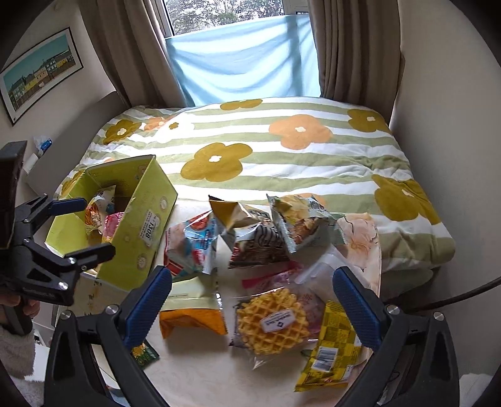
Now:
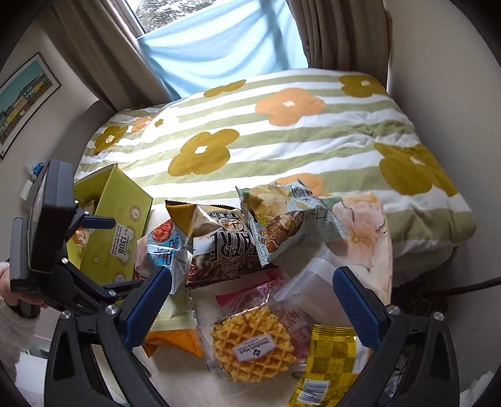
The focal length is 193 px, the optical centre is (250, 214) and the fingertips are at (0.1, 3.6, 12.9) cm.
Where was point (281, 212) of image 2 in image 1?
[305, 216]
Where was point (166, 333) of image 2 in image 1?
[194, 311]
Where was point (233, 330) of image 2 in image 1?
[261, 305]
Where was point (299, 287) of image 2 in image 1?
[315, 273]
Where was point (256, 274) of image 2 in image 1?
[278, 263]
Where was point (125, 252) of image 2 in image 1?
[150, 237]
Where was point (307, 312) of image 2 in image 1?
[318, 295]
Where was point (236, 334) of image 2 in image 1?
[264, 309]
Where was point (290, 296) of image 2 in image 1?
[308, 280]
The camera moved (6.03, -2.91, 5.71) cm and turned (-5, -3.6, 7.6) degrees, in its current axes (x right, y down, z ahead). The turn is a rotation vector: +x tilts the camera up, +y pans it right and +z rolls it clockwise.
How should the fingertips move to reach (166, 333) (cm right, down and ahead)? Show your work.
Match in image 1: (194, 311)
Lens distortion: too large to triangulate
Depth by eye ≈ 19.2 cm
Right of the camera ≈ -10.7 cm
Down from the camera ≈ 15.1 cm
Offset = (right, down, depth) − fingertips = (-10.7, 15.1, 19.2) − (0.1, 3.6, 12.9) = (-10.8, 11.5, 6.3) cm
Would the fingertips close on that exact spot? no
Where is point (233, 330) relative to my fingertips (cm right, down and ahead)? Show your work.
Match in image 1: (261, 305)
Lens distortion: too large to triangulate
Depth by eye ≈ 17.5 cm
Right of the camera ≈ -1.8 cm
Down from the camera ≈ 12.2 cm
Offset = (right, down, depth) − fingertips = (-1.8, 12.2, 17.5) − (0.1, 3.6, 12.9) = (-1.9, 8.6, 4.6) cm
Would the fingertips close on that exact spot? no
